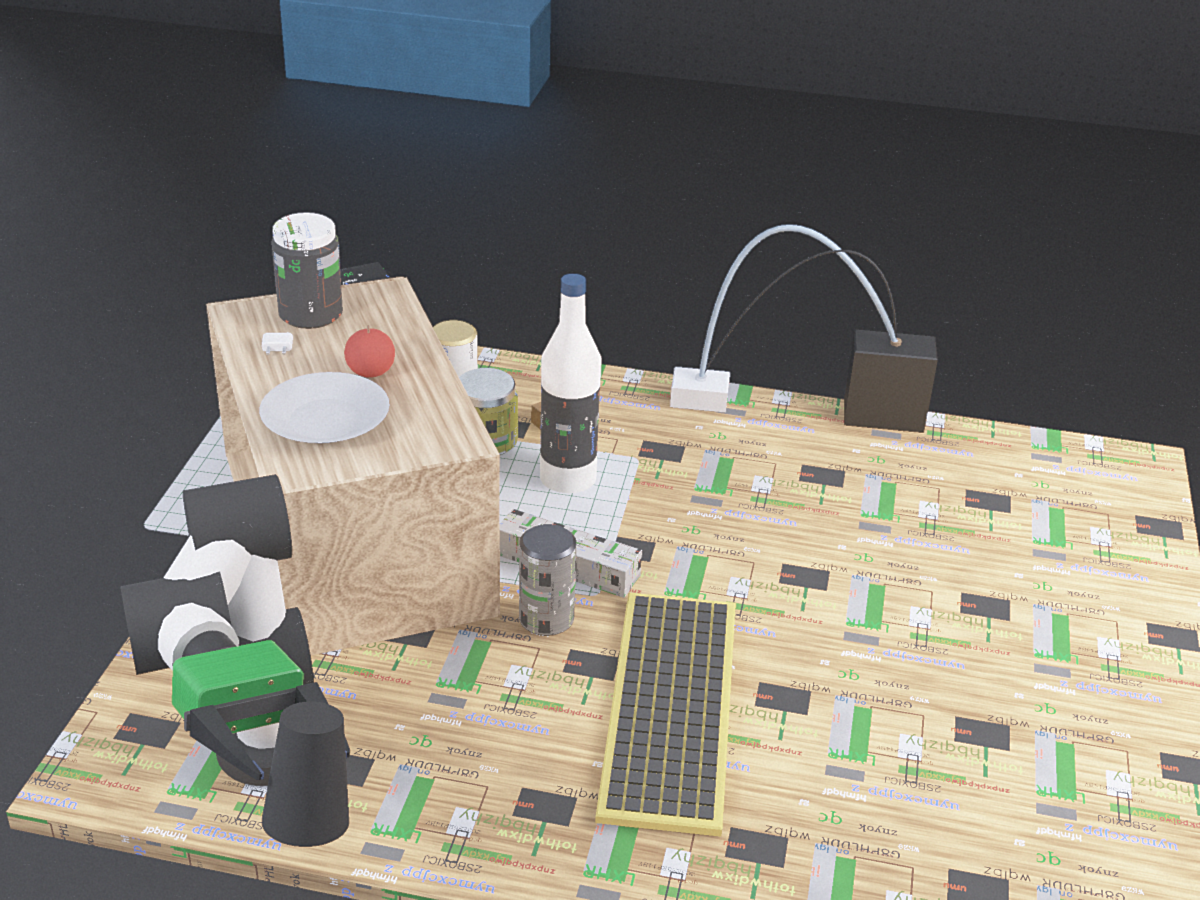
Question: what is distance between the bottle at (570,397) and the charger at (277,342)
(Unit: metres) Format: JSON
Answer: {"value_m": 0.37}

Question: Which is closest to the camera between the charger at (277,342) and the spot at pixel (919,899)? Format: JSON
Answer: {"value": "spot at pixel (919,899)"}

Question: Who's closer to the camera, the cup at (308,777) or the spot at pixel (646,543)? Format: JSON
Answer: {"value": "cup at (308,777)"}

Question: i need the depth for the keyboard at (669,717)
(Unit: metres) Format: JSON
Answer: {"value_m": 1.72}

Question: Is the spot at pixel (59,538) nearer to the point the photo was taken from than the bottle at (570,397)? Format: JSON
Answer: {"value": false}

Question: Would the spot at pixel (655,41) be more than 3.4m from the camera in this shot? Format: JSON
Answer: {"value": true}

Question: Answer this for the image: the spot at pixel (1032,299) closer to the camera than the spot at pixel (604,377)? Format: JSON
Answer: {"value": false}

